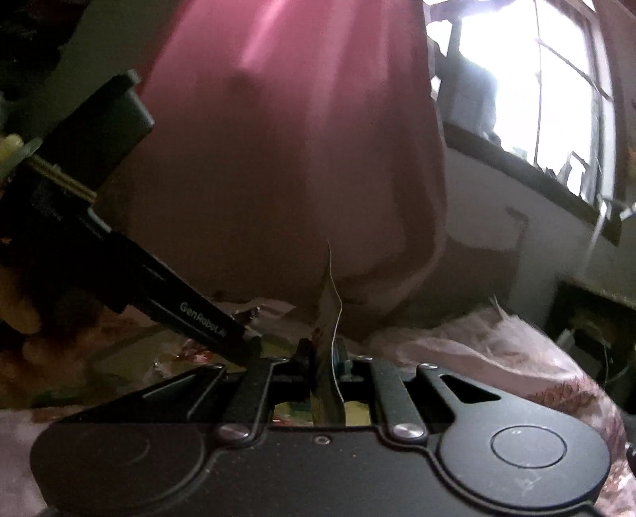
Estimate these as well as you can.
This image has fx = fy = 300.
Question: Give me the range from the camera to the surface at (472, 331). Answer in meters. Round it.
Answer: I'd say 0.56 m.

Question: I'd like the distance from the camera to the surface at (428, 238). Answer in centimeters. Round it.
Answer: 54 cm.

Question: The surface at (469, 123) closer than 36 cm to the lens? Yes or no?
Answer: No

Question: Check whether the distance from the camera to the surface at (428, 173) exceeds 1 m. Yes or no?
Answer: No

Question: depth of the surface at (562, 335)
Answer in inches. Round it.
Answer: Estimated at 24 in.

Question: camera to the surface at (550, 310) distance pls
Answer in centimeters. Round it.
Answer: Depth: 80 cm.

